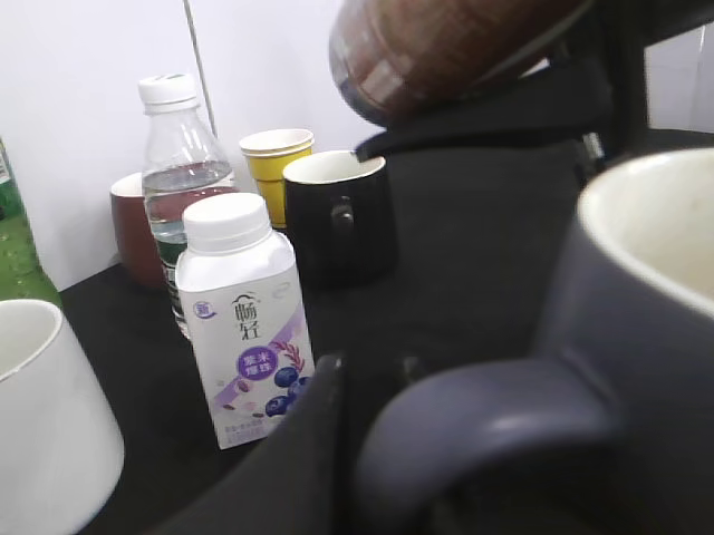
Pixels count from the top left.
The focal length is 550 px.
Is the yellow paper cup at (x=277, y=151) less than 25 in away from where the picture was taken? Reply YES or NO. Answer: YES
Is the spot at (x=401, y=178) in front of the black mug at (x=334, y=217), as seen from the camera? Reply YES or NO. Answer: NO
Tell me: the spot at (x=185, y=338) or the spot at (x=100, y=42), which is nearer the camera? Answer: the spot at (x=185, y=338)
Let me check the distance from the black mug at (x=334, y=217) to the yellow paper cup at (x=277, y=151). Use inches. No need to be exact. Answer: around 6 in
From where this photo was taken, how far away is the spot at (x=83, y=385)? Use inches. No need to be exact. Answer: around 10 in
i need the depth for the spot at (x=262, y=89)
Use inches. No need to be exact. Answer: around 25 in
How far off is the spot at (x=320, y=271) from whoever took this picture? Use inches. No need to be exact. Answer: around 16 in
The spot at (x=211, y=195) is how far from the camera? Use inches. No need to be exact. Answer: around 13 in
